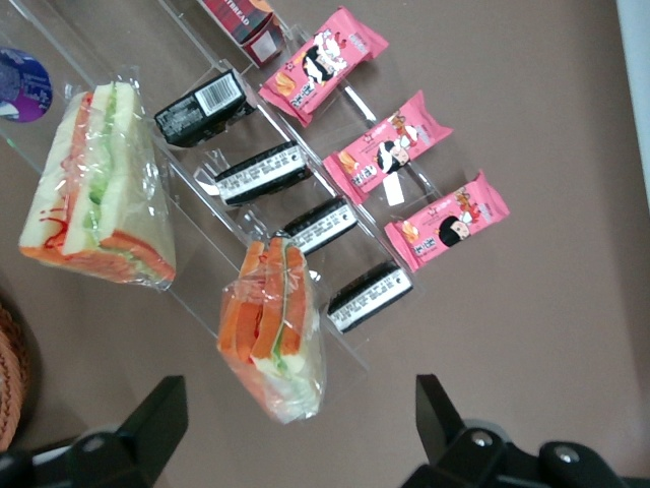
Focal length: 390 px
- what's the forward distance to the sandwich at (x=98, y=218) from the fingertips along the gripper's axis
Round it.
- 6 centimeters
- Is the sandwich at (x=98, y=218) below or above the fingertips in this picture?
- above
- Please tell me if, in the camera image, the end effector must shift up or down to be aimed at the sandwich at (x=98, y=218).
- up
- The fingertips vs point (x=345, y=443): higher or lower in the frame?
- higher
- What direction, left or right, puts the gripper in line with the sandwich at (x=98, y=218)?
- left
